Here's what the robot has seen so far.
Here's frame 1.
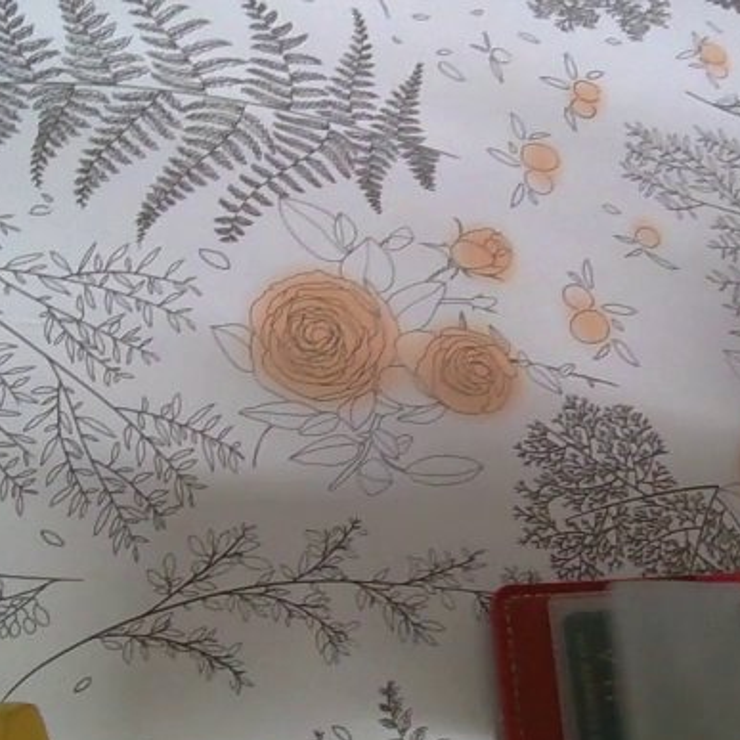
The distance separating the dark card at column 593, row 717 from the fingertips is 9.7 cm.
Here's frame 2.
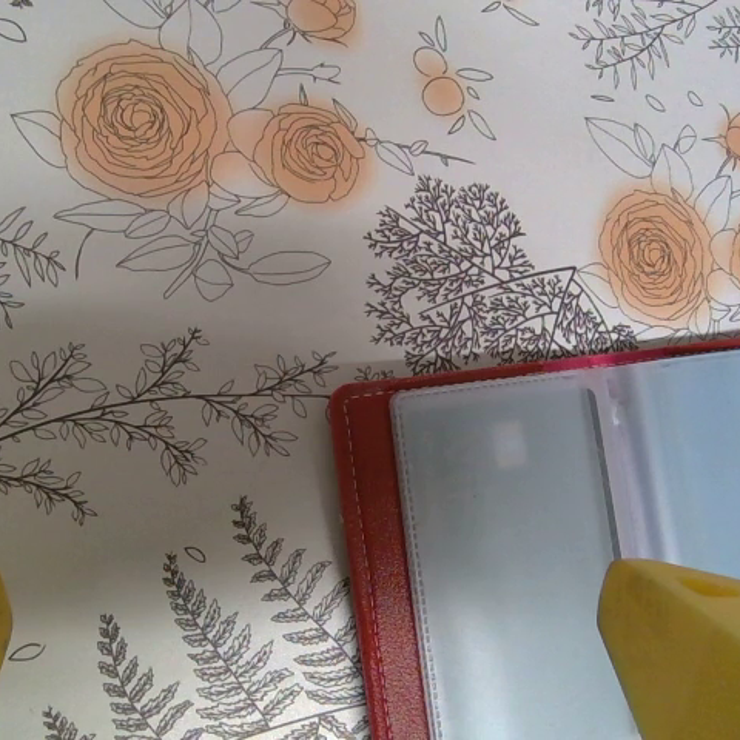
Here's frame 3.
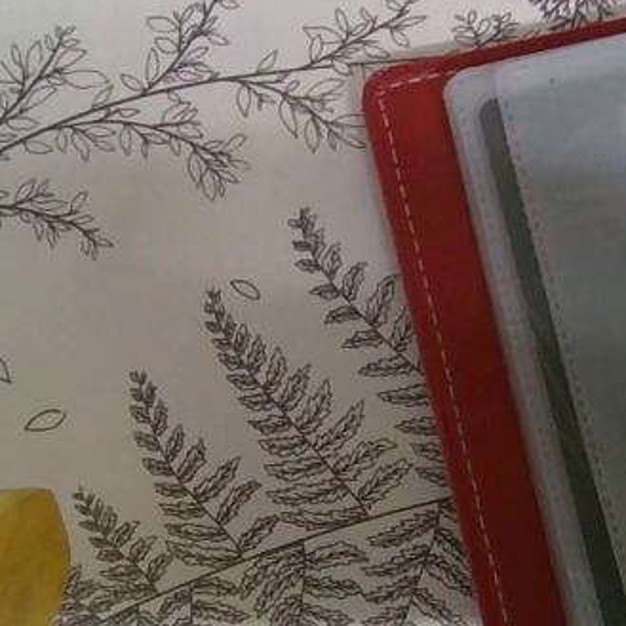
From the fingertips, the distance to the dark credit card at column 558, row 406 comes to 3.4 cm.
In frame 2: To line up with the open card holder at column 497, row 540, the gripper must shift right.
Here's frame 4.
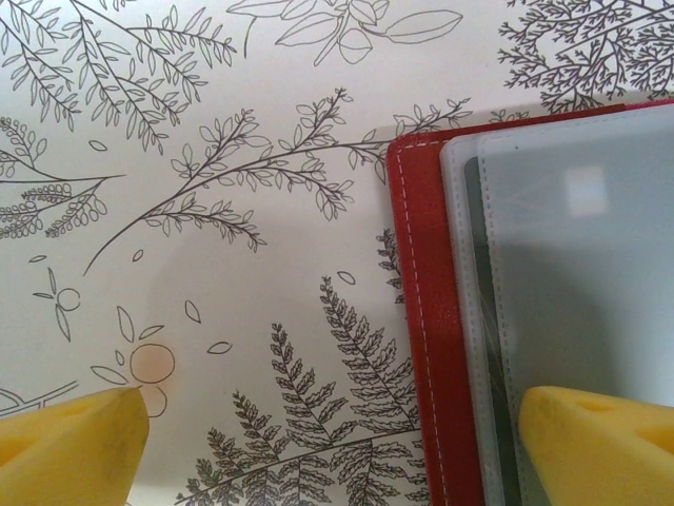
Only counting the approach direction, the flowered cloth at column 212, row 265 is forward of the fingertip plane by 2.9 cm.
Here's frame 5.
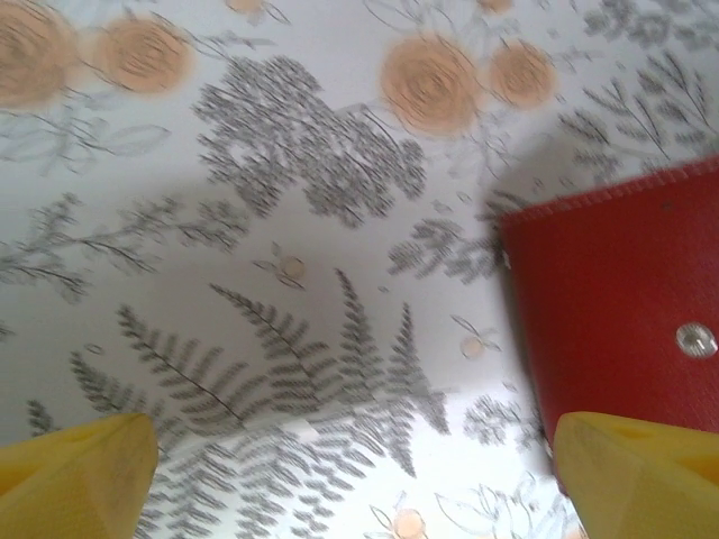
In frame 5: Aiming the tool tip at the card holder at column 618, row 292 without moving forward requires 8.0 cm right and 0.5 cm up.
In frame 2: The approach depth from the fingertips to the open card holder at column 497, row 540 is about 4.2 cm.
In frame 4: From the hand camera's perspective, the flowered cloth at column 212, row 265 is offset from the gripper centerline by 2.0 cm up.
